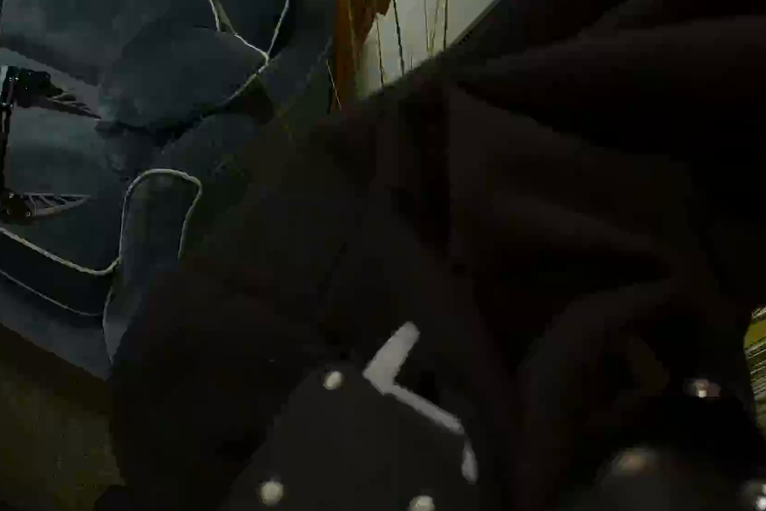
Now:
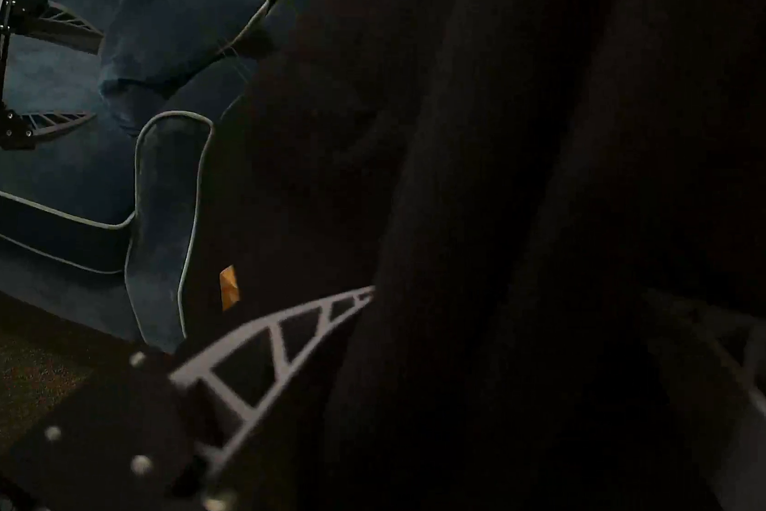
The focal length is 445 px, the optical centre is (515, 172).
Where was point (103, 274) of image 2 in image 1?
[84, 315]
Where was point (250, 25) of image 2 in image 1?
[248, 84]
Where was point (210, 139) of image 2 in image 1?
[198, 199]
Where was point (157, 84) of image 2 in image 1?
[151, 131]
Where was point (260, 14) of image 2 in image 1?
[258, 74]
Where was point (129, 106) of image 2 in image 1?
[123, 149]
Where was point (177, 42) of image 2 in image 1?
[175, 94]
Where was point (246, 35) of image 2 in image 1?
[244, 92]
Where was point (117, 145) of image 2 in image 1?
[106, 189]
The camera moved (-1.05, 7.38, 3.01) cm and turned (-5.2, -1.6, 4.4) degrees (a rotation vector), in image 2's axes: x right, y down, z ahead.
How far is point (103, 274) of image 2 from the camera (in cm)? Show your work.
Match in image 1: (84, 315)
Lens distortion: too large to triangulate
Depth by eye ≈ 67.1 cm
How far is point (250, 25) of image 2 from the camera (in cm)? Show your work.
Match in image 1: (248, 84)
Lens distortion: too large to triangulate
Depth by eye ≈ 82.1 cm
